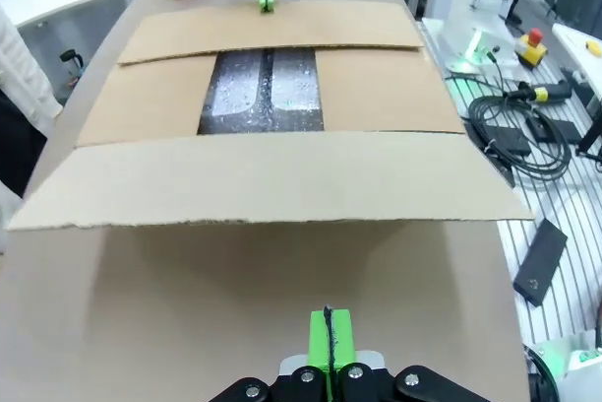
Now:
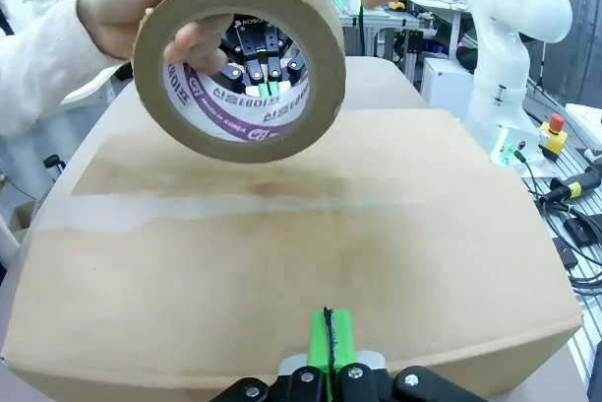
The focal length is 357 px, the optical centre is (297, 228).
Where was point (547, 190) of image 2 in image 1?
[515, 89]
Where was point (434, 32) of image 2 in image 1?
out of view
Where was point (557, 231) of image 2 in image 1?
[517, 123]
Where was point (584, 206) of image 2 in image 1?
[551, 111]
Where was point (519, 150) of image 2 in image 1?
[493, 52]
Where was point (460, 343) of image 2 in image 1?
[363, 129]
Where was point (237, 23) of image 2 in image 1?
out of view
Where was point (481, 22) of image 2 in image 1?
out of view
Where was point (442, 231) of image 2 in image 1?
[366, 72]
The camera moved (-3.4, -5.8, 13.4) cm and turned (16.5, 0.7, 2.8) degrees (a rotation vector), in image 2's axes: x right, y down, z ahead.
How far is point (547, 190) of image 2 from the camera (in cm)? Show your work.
Same point in image 1: (515, 89)
Lens distortion: too large to triangulate
Depth by eye ≈ 61.5 cm
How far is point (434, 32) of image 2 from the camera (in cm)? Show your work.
Same point in image 1: out of view, so can't triangulate
Depth by eye ≈ 246.8 cm
